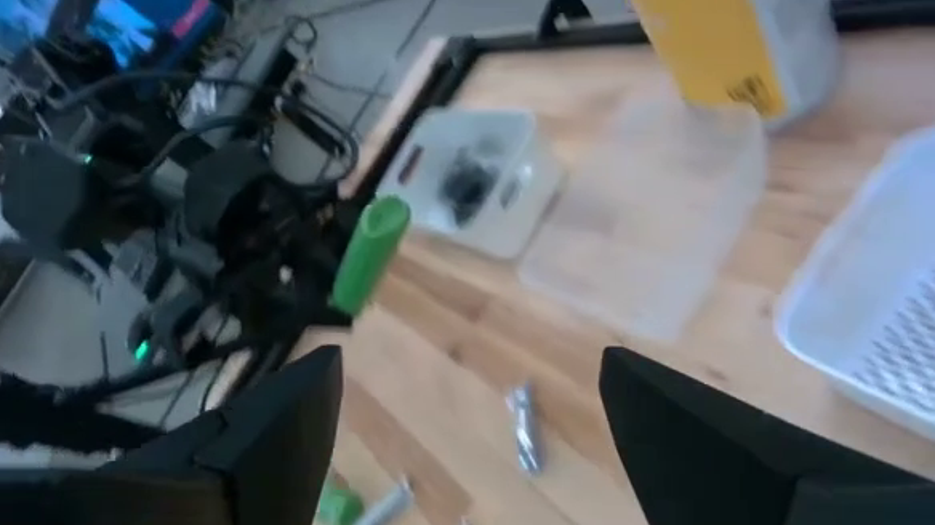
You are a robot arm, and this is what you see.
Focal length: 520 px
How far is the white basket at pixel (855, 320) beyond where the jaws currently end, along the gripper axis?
18 centimeters.
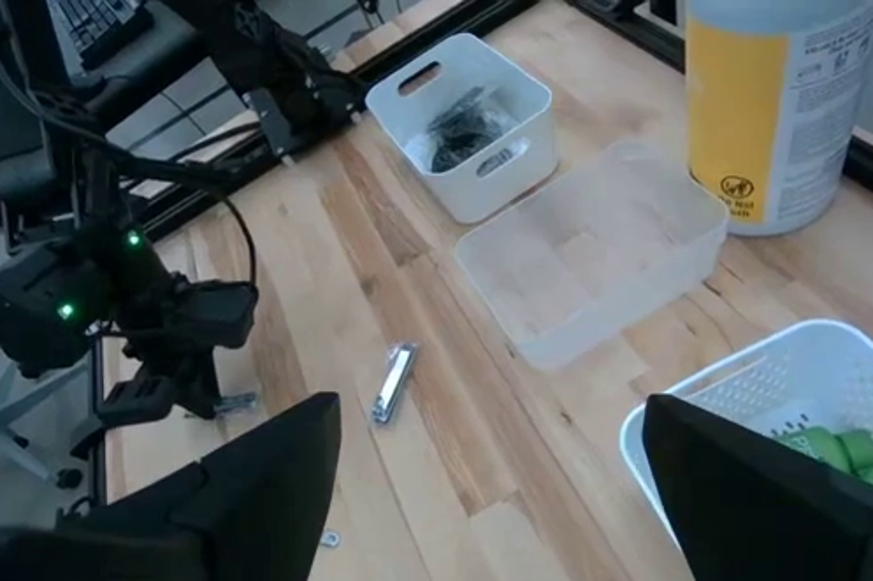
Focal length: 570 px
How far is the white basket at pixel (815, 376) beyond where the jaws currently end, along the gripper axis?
23 centimeters.
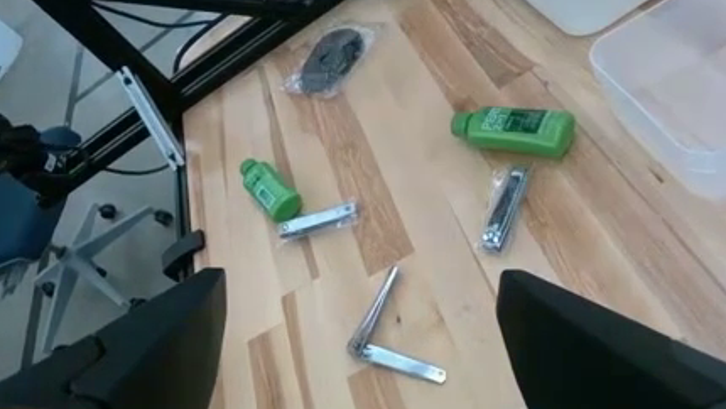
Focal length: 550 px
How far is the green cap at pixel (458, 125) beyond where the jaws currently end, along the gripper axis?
38 centimeters.
